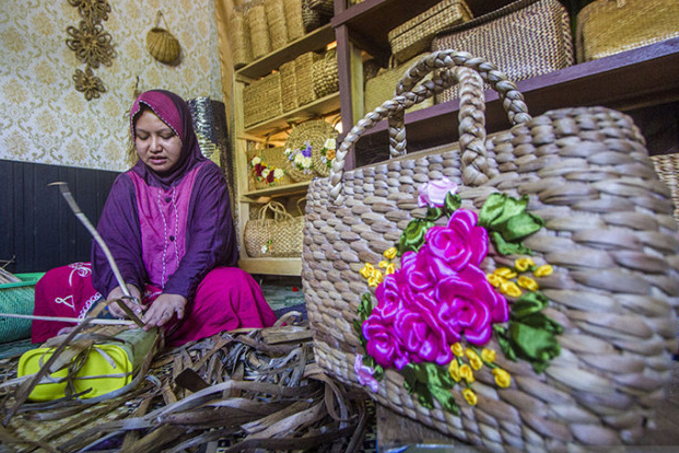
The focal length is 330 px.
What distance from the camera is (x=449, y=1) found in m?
1.22

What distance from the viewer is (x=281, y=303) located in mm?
1802

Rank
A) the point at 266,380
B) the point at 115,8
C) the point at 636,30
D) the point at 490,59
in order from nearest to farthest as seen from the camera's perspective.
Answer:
the point at 266,380, the point at 636,30, the point at 490,59, the point at 115,8

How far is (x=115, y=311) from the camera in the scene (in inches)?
32.0

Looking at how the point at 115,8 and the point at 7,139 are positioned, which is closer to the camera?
the point at 7,139

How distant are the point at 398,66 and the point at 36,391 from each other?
1529 millimetres

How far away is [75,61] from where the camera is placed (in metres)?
1.95

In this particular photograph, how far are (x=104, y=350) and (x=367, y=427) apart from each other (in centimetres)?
51

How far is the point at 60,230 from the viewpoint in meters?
1.77

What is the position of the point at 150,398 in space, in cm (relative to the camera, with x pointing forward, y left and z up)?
(58, 34, -31)

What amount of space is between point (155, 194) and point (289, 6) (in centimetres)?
170

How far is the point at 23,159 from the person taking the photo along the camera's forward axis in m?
1.71

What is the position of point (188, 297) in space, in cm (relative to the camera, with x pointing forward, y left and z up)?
(98, 45, -21)

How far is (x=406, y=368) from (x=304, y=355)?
40 centimetres

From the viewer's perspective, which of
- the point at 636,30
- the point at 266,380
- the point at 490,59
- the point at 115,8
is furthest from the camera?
the point at 115,8

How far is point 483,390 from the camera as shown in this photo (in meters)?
0.31

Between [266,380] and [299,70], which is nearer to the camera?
[266,380]

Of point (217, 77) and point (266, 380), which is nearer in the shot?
point (266, 380)

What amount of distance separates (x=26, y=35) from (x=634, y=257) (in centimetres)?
268

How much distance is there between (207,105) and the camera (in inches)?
94.1

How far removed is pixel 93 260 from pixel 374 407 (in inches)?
40.5

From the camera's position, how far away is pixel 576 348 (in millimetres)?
266

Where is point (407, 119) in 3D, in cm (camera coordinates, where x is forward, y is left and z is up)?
(128, -25, 40)
